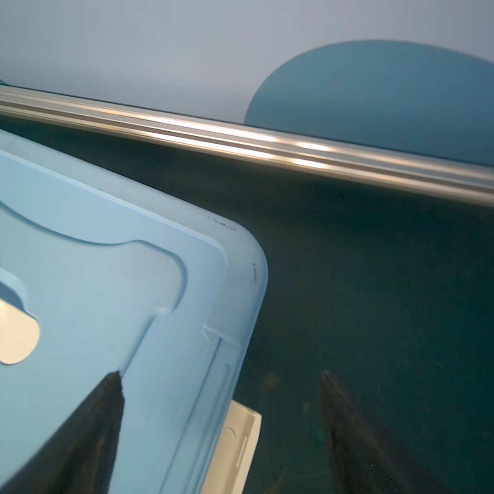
Is 30 centimeters more than the distance from the fingertips to the lid at <106, 273>?
(a) Yes
(b) No
=> a
The metal rail at <307, 153> left of the gripper?
(a) Yes
(b) No
=> b
In the gripper frame, what's the up/down move from the current aim to the metal rail at <307, 153>?
=> Up: 0.8 centimeters.
How far past the fingertips, in the pointing direction, is the metal rail at <307, 153>?
(a) 47.0 centimeters
(b) 28.3 centimeters
(c) 78.2 centimeters
(d) 130.1 centimeters
=> b
